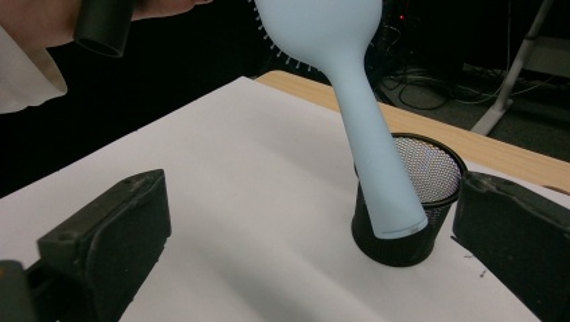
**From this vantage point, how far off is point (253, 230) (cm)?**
Approximately 32.9 centimetres.

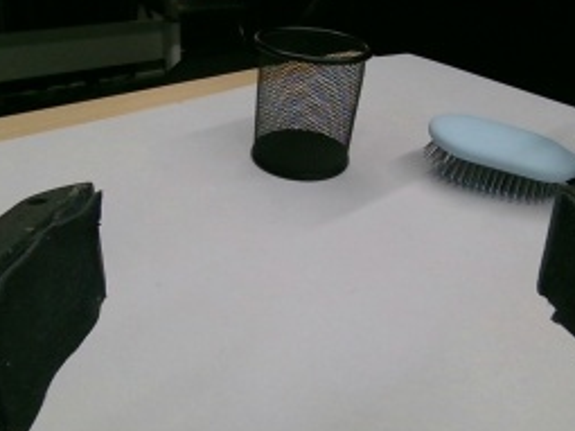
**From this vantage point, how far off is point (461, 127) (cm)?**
Approximately 40.8 centimetres.

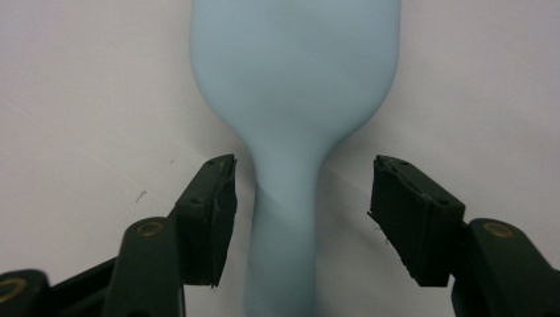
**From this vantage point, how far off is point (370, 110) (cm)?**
Approximately 8.2 centimetres.

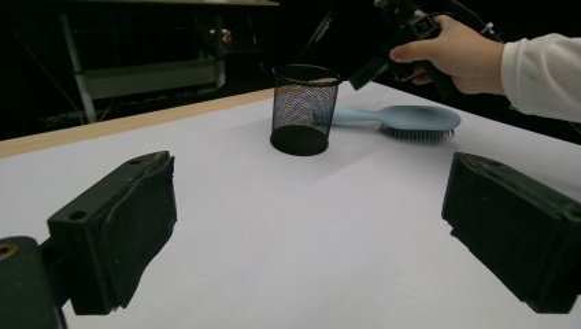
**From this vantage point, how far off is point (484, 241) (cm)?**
Approximately 8.2 centimetres.

